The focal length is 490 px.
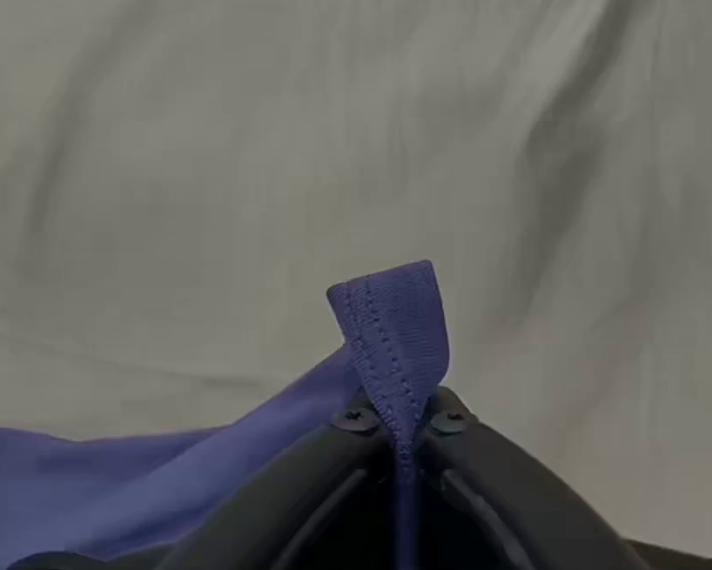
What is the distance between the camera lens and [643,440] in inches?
7.22

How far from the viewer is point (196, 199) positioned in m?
0.248

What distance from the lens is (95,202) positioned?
0.258 m

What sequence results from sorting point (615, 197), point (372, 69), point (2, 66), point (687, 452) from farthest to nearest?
point (2, 66) → point (372, 69) → point (615, 197) → point (687, 452)

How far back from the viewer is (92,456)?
0.216 m

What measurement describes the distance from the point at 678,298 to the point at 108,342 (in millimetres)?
273

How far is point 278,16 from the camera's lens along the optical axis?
0.280 meters

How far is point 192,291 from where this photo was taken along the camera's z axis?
23.4 centimetres

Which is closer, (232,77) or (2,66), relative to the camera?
(232,77)

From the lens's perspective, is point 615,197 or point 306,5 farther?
point 306,5

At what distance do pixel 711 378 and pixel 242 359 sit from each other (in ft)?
0.691

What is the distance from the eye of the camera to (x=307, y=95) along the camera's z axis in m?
0.257

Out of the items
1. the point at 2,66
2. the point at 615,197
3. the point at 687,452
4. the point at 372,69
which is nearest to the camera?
the point at 687,452

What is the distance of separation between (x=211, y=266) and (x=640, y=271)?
0.663 feet

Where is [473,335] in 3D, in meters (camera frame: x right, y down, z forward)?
(0.050, 0.023, 0.208)

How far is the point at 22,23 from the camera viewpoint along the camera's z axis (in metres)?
0.330

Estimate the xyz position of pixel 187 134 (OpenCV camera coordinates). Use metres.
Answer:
(-0.097, -0.082, 0.262)

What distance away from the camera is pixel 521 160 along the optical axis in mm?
227

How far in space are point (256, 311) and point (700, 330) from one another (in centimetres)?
20.4

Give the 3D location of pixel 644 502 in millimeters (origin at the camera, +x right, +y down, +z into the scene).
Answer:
(116, 98, 176)

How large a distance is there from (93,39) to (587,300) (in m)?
0.365

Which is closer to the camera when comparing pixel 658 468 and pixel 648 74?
pixel 658 468

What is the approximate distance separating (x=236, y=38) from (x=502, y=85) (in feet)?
0.552
